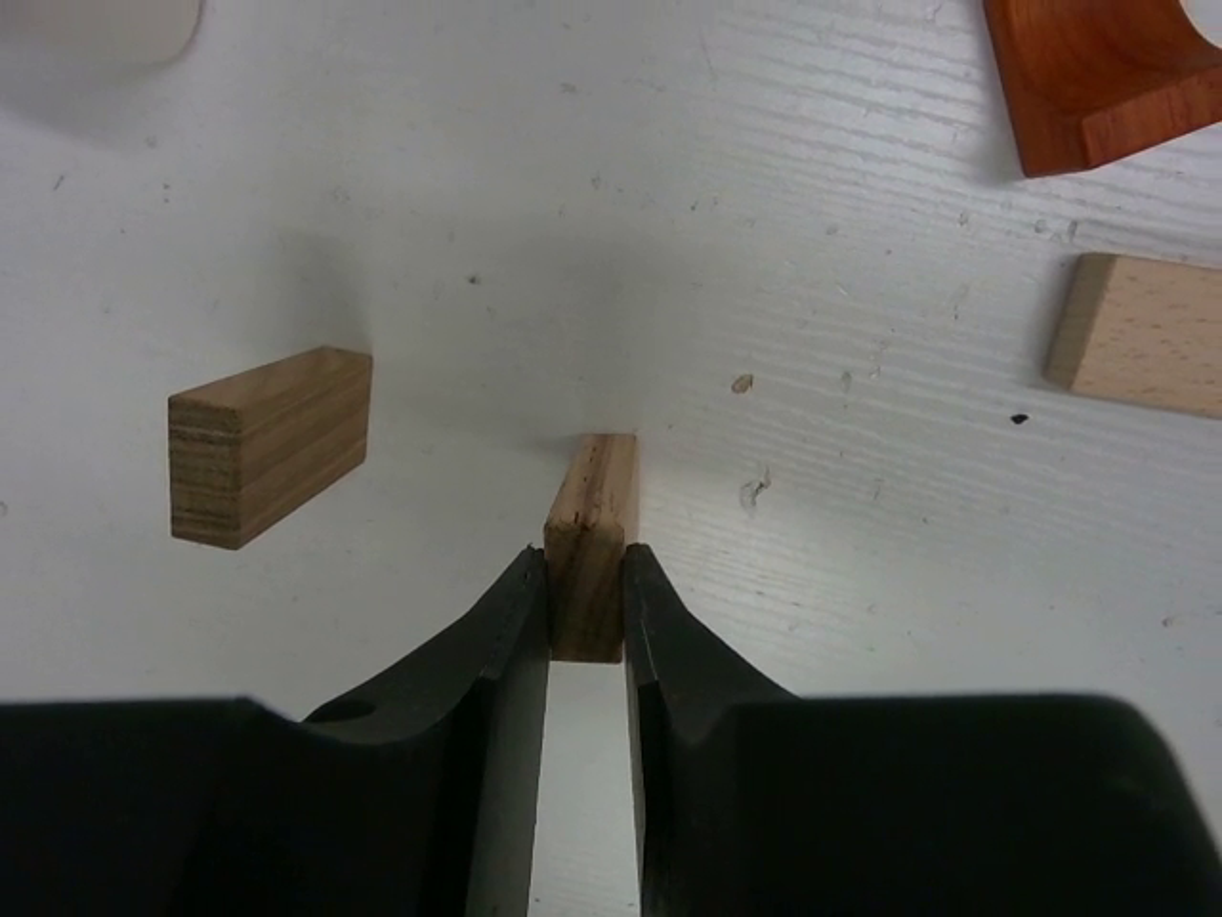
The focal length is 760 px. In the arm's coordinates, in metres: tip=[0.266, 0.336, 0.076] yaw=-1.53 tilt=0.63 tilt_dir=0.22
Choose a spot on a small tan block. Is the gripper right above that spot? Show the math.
Small tan block: pixel (592, 520)
Going straight down, the gripper lands at: (588, 561)
Gap right in the picture ≈ 0.002 m
Gap up in the picture ≈ 0.011 m
Picture right, in the arm's axes = (cos(yaw), sin(yaw)) = (cos(-1.53), sin(-1.53)) = (0.041, -0.999)
Picture up, in the arm's axes = (-sin(yaw), cos(yaw)) = (0.999, 0.041)
Move = gap right * picture right + gap up * picture up = 0.002 * (0.041, -0.999) + 0.011 * (0.999, 0.041) = (0.011, -0.002) m
Target = tip + move = (0.266, 0.336) + (0.011, -0.002) = (0.277, 0.334) m
Distance to move = sqrt(0.011^2 + (-0.002)^2) = 0.011 m
Lined up (within 0.02 m)? 0.011 < 0.02, so yes
